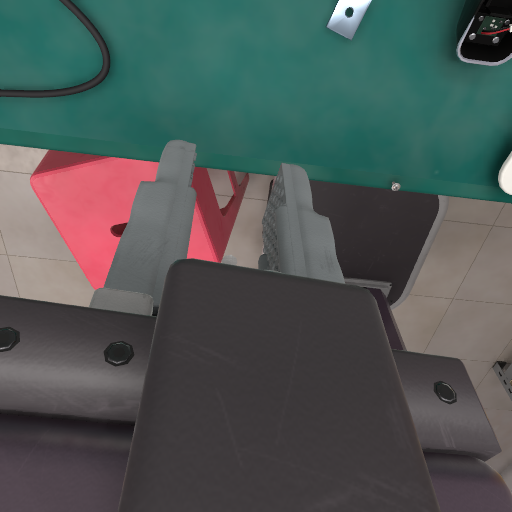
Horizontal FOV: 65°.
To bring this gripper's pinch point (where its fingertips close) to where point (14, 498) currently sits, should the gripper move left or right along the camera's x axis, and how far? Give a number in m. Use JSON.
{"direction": "left", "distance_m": 0.020}

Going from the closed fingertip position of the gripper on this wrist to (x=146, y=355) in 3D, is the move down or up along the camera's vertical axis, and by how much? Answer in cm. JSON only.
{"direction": "down", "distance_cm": 4.4}

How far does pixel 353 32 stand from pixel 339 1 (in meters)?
0.021

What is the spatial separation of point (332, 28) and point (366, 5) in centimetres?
2.4

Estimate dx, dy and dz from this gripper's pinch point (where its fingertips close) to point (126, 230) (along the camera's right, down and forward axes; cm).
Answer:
(-2.4, 2.1, -5.3)

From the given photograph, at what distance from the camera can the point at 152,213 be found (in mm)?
109

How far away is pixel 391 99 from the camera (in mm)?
293

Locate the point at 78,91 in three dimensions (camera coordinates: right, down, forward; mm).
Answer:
(-126, -117, 286)

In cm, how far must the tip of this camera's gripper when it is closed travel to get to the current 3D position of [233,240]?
111.1

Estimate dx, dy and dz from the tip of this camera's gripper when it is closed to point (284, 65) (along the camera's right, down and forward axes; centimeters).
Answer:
(2.9, -10.5, 12.5)

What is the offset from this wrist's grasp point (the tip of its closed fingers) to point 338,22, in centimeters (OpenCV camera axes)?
(6.3, -12.4, 10.7)

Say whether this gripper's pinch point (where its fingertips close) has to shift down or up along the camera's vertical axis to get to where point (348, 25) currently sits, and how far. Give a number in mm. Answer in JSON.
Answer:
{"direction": "up", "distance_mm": 123}

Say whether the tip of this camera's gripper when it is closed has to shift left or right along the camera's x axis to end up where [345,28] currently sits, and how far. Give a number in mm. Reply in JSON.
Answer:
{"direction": "right", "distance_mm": 68}

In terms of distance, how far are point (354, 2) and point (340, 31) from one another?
18mm

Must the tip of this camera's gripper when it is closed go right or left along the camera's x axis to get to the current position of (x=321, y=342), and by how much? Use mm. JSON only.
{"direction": "right", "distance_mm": 18}

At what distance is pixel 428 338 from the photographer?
1519 mm

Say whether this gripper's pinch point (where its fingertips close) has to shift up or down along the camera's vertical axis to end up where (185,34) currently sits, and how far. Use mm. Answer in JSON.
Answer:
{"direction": "up", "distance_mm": 120}

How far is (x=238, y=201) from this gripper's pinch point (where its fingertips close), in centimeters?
82.4

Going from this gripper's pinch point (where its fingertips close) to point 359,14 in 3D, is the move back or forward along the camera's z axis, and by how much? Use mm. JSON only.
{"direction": "forward", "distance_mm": 104}

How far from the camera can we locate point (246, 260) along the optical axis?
1310mm
